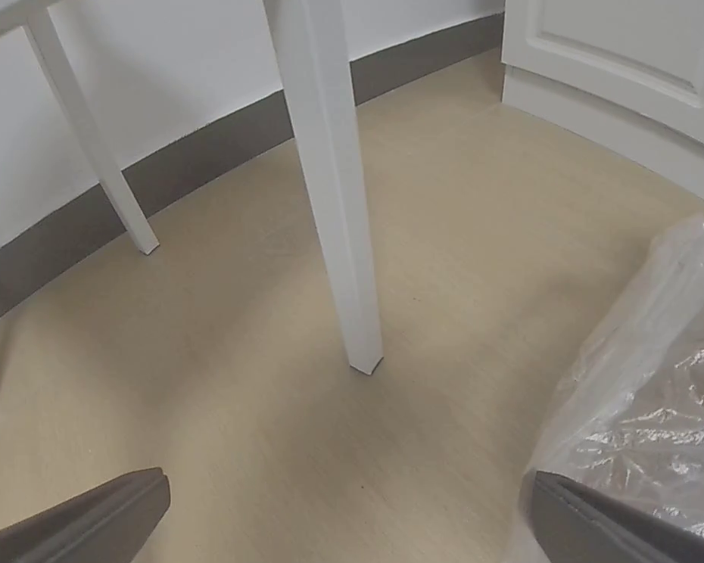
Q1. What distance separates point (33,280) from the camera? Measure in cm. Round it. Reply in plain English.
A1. Depth: 50 cm.

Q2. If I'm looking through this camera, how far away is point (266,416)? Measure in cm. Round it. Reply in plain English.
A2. 36 cm or so.

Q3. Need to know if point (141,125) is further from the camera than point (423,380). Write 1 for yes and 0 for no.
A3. 1

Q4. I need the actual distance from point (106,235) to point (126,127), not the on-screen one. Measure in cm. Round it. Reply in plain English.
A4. They're about 17 cm apart.

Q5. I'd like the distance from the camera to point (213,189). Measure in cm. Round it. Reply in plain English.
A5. It's roughly 61 cm from the lens.

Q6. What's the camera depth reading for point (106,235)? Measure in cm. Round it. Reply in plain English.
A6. Its depth is about 55 cm.

